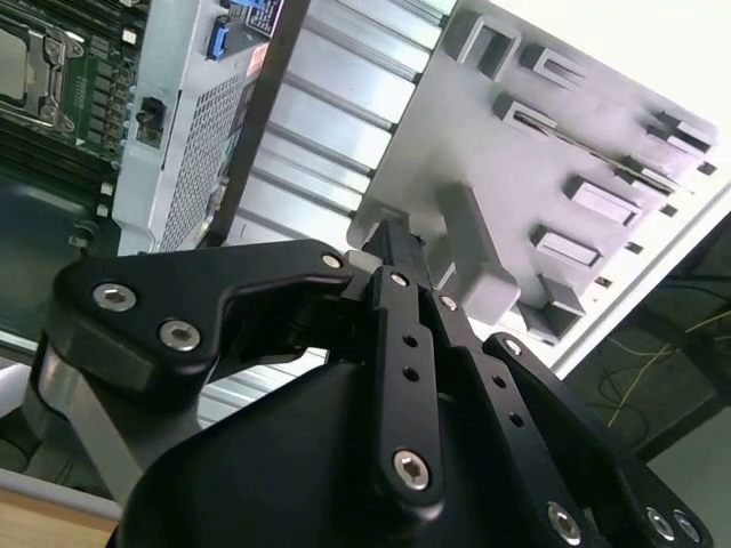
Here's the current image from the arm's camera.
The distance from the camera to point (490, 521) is 7.1 cm.
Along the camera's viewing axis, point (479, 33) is 28.7 cm out.
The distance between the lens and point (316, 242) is 12.2 cm.
